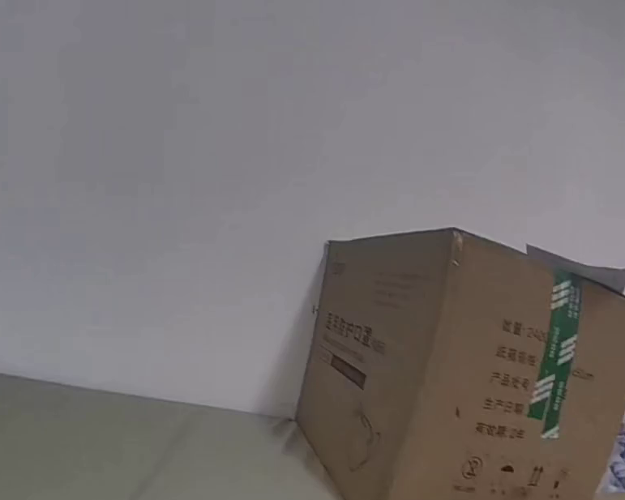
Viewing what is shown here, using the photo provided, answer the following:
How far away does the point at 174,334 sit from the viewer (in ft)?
3.73

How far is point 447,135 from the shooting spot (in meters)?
1.38

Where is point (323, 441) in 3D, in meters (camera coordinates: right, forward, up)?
(0.040, 0.970, -0.413)

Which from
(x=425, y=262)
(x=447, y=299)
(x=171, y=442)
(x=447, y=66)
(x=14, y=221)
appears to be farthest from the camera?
(x=447, y=66)

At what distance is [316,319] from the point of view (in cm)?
123.6

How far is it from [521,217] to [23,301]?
1.51 metres

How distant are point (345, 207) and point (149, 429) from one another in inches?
30.44

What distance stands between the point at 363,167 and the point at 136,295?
71.0cm

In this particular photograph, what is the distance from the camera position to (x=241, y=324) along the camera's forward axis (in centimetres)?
119.1

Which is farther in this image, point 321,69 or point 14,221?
point 321,69

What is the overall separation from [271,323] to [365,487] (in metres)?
0.57

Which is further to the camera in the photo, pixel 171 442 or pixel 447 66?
pixel 447 66

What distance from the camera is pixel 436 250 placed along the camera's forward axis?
725mm

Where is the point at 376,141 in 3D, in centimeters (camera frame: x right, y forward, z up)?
(19.1, 131.7, 30.5)

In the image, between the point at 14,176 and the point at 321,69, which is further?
the point at 321,69

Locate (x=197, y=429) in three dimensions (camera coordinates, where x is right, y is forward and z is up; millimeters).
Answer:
(-244, 944, -396)

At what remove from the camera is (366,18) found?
1.33 metres

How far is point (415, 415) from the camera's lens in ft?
2.20

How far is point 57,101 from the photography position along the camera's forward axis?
1.07m

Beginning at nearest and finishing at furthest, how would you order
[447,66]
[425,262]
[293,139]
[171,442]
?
[425,262]
[171,442]
[293,139]
[447,66]

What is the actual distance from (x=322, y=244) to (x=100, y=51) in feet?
2.60

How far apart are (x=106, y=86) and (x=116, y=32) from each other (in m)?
0.17

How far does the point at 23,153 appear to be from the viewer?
3.412ft
